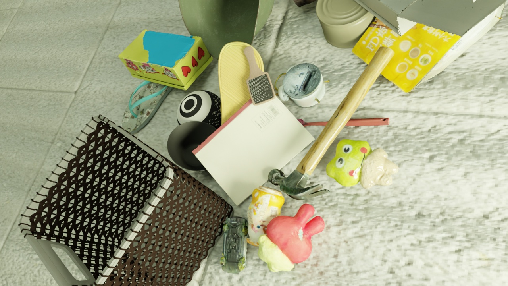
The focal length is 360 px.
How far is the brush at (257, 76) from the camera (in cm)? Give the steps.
Opposite edges: (246, 47), (264, 102)
Real span across the line of sight ≈ 12.0 cm
Apparent span = sqrt((264 - 246)^2 + (102 - 47)^2) = 58 px
Depth = focal length * real span / apparent span = 360 * 12.0 / 58 = 74.5 cm
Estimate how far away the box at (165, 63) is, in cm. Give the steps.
Opposite edges: (127, 46), (207, 66)
Real span across the line of sight ≈ 21.2 cm
Apparent span = sqrt((207 - 127)^2 + (66 - 46)^2) = 82 px
Depth = focal length * real span / apparent span = 360 * 21.2 / 82 = 93.1 cm
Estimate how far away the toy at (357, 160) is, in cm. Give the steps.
Opposite edges: (326, 167), (398, 167)
Real span across the line of sight ≈ 12.9 cm
Apparent span = 398 - 326 = 72 px
Depth = focal length * real span / apparent span = 360 * 12.9 / 72 = 64.5 cm
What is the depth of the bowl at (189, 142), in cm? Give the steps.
Opposite edges: (193, 120), (193, 170)
Real span across the line of sight ≈ 11.0 cm
Apparent span = 170 - 120 = 50 px
Depth = focal length * real span / apparent span = 360 * 11.0 / 50 = 79.2 cm
